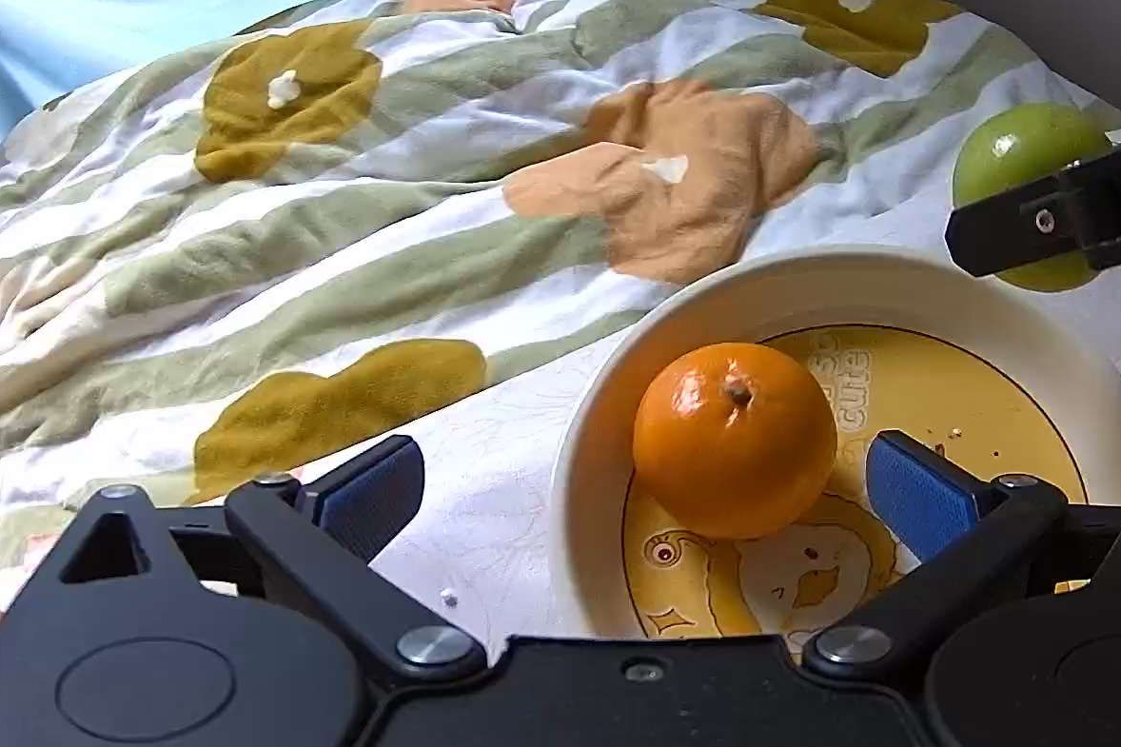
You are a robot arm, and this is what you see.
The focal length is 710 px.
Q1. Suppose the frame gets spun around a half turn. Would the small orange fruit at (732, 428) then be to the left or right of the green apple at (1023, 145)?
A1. right

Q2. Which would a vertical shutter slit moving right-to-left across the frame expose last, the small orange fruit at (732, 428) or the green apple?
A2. the small orange fruit

